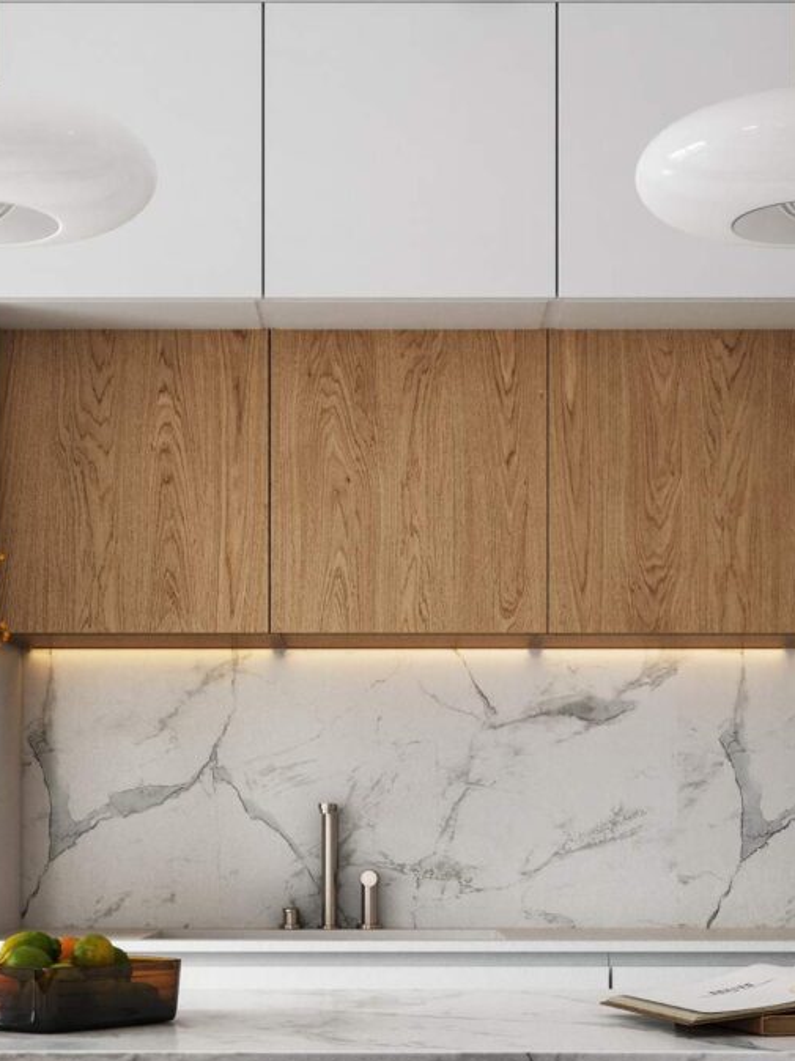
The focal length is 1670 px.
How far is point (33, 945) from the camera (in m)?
1.813
